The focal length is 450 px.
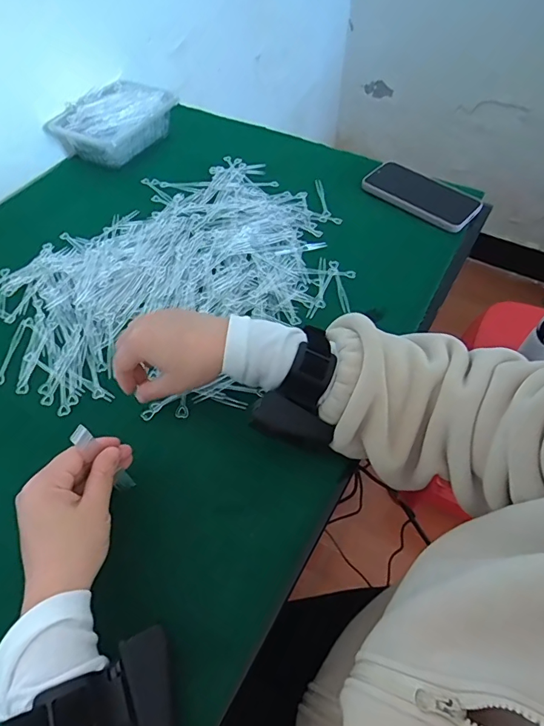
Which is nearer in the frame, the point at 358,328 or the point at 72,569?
the point at 72,569

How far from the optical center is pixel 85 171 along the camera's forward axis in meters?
0.697

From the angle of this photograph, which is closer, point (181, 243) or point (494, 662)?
point (494, 662)

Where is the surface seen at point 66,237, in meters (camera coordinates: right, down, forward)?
(-0.272, -0.166, 0.591)

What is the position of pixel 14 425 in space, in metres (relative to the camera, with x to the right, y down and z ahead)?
(-0.262, 0.064, 0.454)

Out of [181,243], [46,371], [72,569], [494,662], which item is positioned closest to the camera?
[494,662]

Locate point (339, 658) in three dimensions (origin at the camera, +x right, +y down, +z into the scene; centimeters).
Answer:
(6.4, 28.0, 42.3)

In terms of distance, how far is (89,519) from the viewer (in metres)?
0.326

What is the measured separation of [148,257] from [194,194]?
5.58 inches

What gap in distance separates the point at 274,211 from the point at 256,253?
0.085 m

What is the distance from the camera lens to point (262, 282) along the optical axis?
20.84 inches

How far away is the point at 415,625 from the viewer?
0.278 m

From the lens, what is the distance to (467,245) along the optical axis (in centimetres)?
58.6

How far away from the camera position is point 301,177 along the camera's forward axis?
65.4 cm

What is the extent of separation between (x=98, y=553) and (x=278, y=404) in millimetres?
172

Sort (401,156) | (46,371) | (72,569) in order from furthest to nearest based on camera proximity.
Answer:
(401,156) > (46,371) > (72,569)

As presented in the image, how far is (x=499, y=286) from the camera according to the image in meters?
1.497

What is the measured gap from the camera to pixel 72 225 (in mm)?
631

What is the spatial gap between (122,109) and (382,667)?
746 millimetres

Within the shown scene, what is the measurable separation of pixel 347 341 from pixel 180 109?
1.981ft

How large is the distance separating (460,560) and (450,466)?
0.099 m

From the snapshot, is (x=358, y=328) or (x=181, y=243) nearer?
(x=358, y=328)

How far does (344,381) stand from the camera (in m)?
0.370
